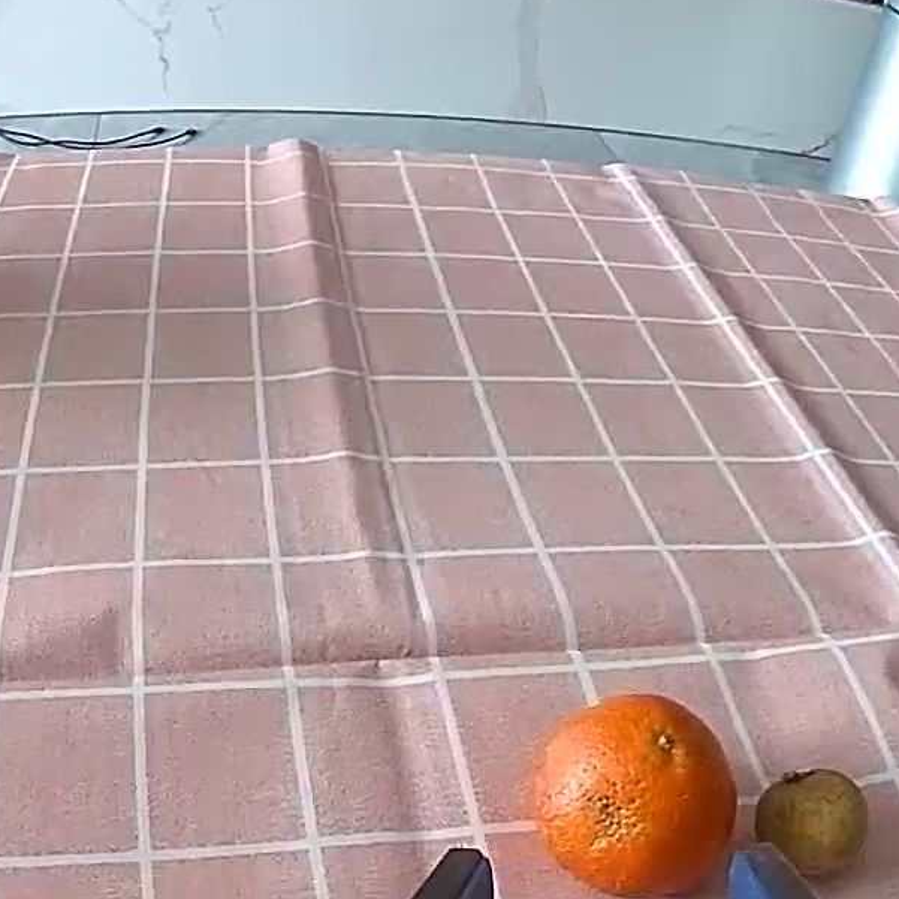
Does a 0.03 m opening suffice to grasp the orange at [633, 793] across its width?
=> No
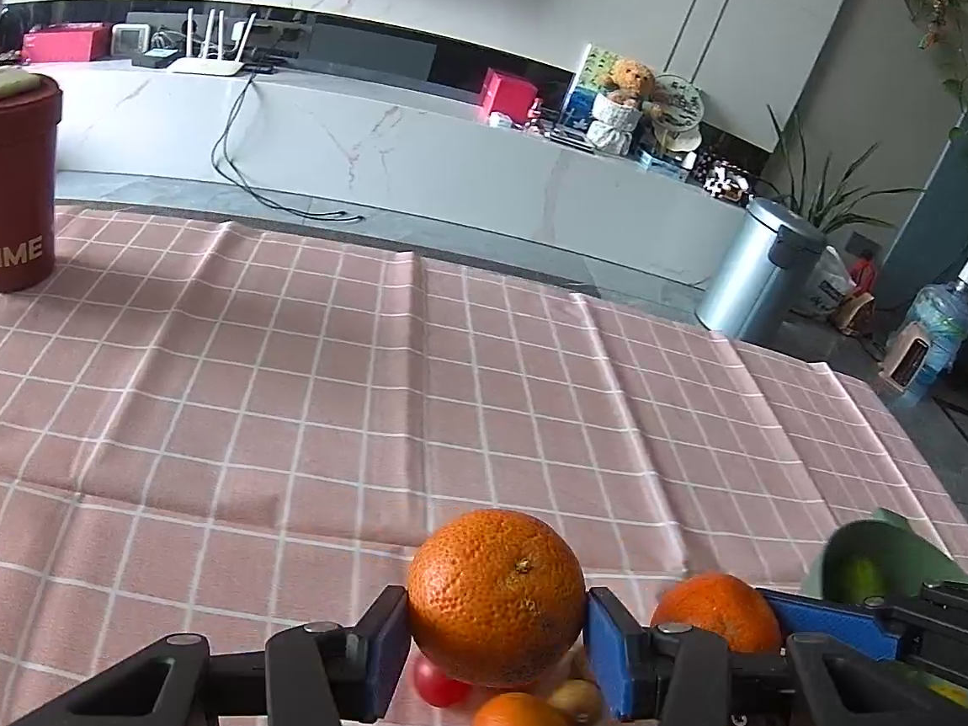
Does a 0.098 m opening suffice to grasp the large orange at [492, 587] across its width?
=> Yes
